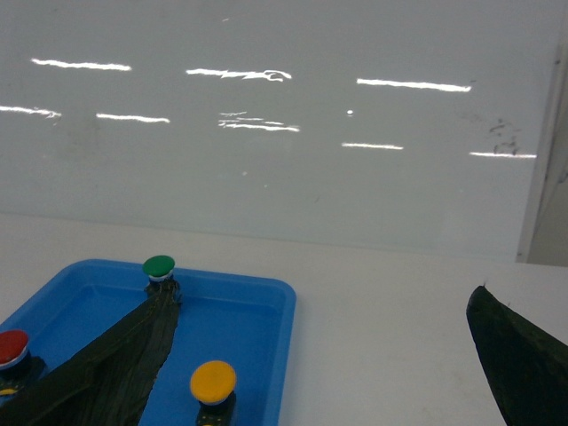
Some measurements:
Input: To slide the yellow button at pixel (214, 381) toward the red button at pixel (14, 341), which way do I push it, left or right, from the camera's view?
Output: Left.
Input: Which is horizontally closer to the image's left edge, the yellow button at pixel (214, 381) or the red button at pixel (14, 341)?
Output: The red button.
